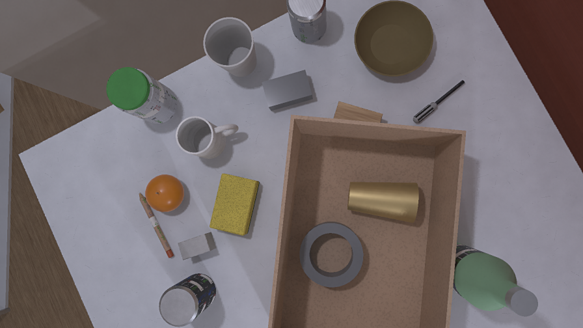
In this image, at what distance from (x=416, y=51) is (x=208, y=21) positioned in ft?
2.083

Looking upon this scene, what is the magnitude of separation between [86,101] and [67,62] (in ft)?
0.855

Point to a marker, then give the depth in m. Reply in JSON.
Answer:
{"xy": [155, 226], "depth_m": 0.849}

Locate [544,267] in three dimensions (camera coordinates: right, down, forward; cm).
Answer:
(45.0, 18.5, 79.4)

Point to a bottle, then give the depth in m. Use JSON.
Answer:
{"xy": [490, 282], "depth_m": 0.578}

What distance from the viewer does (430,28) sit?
2.637ft

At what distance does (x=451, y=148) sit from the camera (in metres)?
0.705

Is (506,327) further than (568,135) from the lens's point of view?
No

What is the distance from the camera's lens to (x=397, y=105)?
0.836 metres

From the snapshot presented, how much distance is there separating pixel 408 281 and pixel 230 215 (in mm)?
345

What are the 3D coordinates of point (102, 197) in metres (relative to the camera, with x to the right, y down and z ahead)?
(-0.370, 0.066, 0.874)

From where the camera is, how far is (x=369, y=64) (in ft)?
2.693

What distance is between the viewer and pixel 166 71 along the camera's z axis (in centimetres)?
139.3

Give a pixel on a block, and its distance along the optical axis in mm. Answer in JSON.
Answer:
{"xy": [196, 245], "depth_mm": 805}

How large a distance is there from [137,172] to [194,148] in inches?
4.90

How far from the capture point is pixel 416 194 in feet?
2.473

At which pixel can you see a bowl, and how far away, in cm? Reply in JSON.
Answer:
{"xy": [393, 38], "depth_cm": 84.1}

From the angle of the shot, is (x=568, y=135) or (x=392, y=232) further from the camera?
(x=568, y=135)

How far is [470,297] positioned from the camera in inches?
24.16

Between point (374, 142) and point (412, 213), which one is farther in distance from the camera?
point (374, 142)

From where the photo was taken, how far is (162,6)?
1055 millimetres
